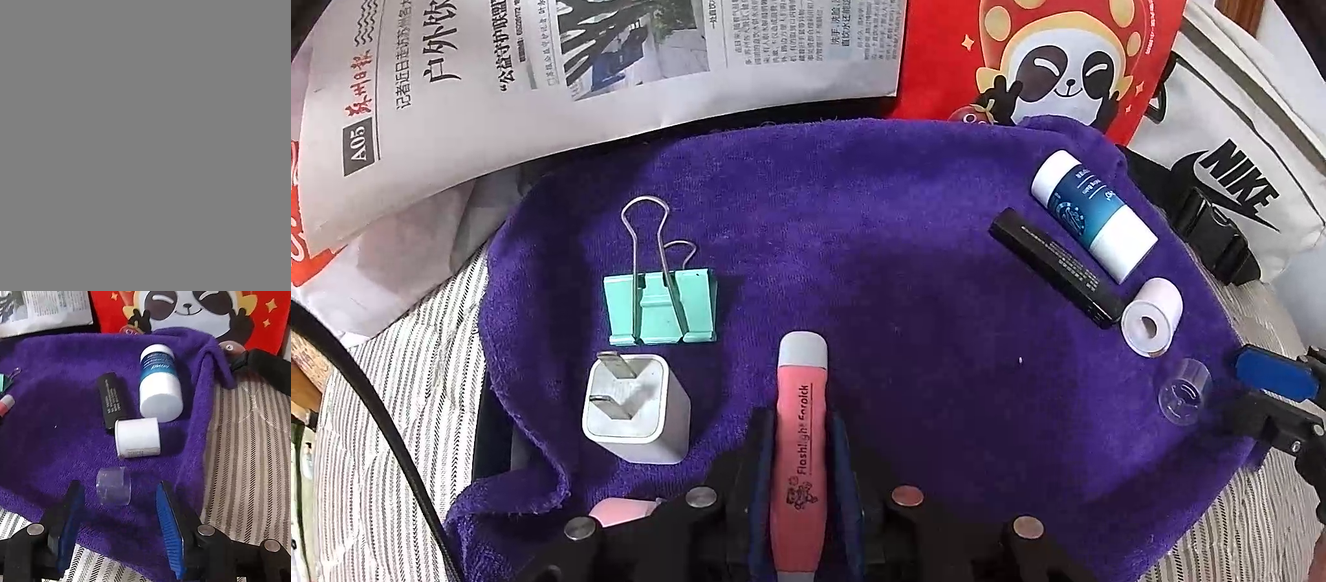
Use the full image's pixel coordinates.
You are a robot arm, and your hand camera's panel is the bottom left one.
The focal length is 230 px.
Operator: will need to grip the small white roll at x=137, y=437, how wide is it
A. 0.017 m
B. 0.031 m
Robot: B
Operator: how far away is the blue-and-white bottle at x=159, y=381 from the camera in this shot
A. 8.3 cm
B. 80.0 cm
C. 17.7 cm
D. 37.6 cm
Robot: C
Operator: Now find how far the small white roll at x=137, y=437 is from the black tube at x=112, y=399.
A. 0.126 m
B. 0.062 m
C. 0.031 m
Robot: B
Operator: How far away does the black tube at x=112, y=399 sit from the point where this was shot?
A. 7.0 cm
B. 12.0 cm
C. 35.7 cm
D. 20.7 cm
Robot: D
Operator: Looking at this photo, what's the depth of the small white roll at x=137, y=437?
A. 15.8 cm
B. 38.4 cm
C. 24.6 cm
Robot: A
